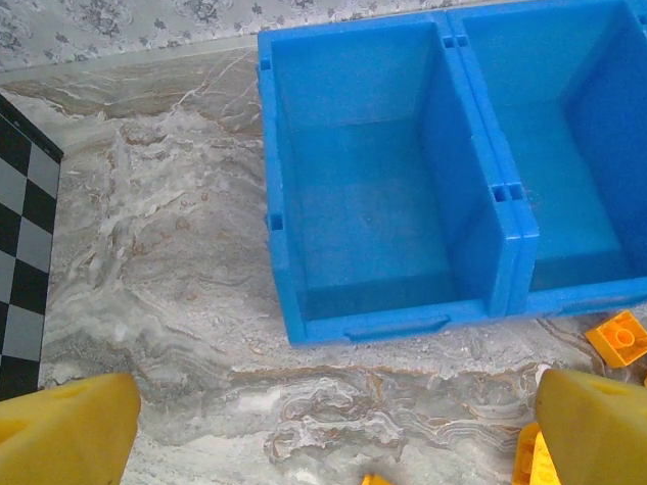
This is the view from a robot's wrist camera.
Depth estimate for pixel (535, 210), please. I need it in millimeters. Tell me briefly.
Judging by eye, pixel (535, 210) is 365 mm from the camera.
How far do you reckon pixel (317, 394) is from pixel (535, 210) (millimeters)? Answer in a sentence.
Taking depth into account, pixel (317, 394) and pixel (535, 210) are 254 mm apart.
Pixel (269, 223) is how far from pixel (491, 283) (millimeters)? Tell me briefly.
From pixel (491, 283) to pixel (269, 223) it is 152 mm.
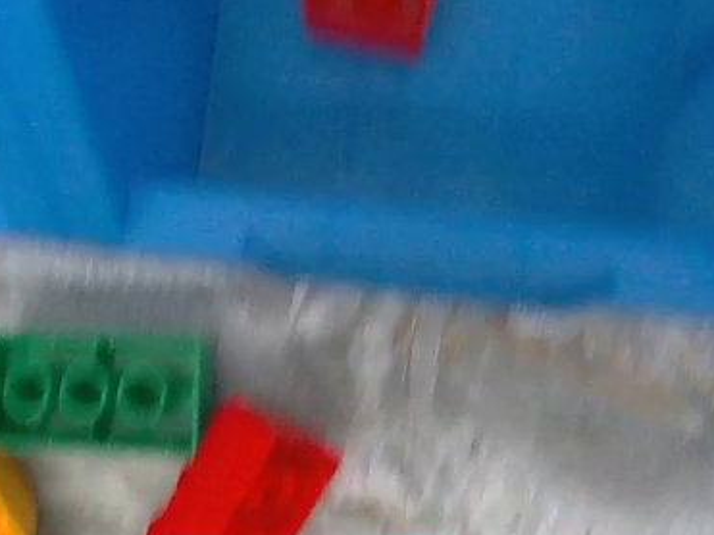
Depth estimate for pixel (54, 349), please. I need it in millimeters. Tell me briefly.
Judging by eye, pixel (54, 349) is 193 mm from the camera.
How far do you reckon pixel (164, 43) is from pixel (24, 77) (millimeters)? Answer in a sentence.
Taking depth into account, pixel (164, 43) and pixel (24, 77) are 55 mm apart.
Pixel (539, 216) is how far from pixel (280, 330) (millimeters)? Tell me briefly.
From pixel (280, 330) to pixel (539, 216) it is 77 mm.
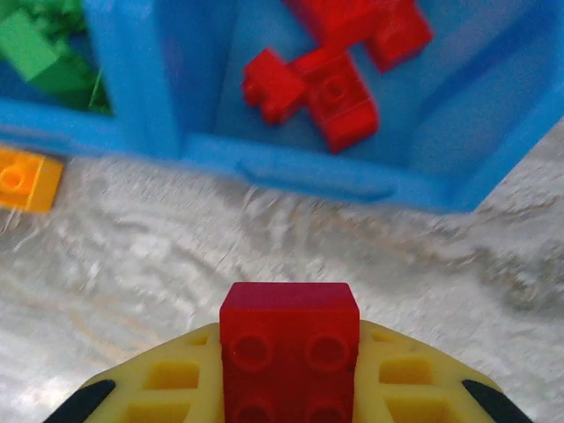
Depth estimate for pixel (348, 308), please. I need it in millimeters. Tell me briefly.
Judging by eye, pixel (348, 308) is 74 mm from the camera.
How far do you reckon pixel (302, 202) is from pixel (352, 407) (millimeters)? Answer in a sentence.
Taking depth into account, pixel (302, 202) and pixel (352, 407) are 165 mm apart.
Pixel (491, 283) is how far from pixel (348, 308) (millimeters)? Tell me briefly.
From pixel (348, 308) to pixel (491, 283) it is 186 mm.
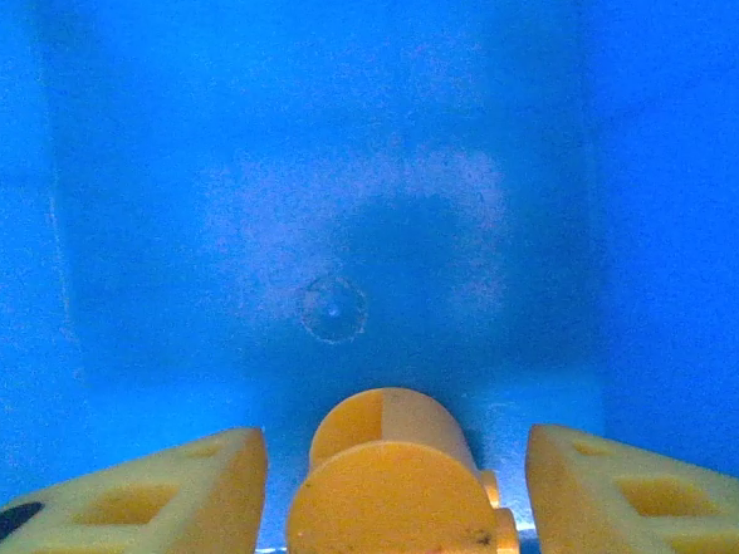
Depth estimate for pixel (176, 476), please. I need it in millimeters. Tell me briefly.
Judging by eye, pixel (176, 476) is 73 mm from the camera.
How far do you reckon pixel (474, 50) is from pixel (598, 186) (millimeters)? Answer in a sentence.
Taking depth into account, pixel (474, 50) and pixel (598, 186) are 43 mm apart.
Pixel (388, 287) is how far from pixel (123, 189) (millimeters)? Tell me briefly.
From pixel (123, 189) to pixel (388, 287) it is 68 mm.
